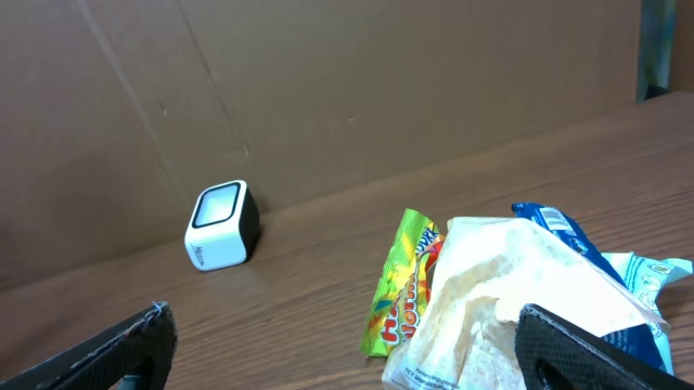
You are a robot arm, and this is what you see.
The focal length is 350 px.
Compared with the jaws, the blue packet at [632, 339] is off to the right.
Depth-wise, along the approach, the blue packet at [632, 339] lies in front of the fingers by 64 millimetres.
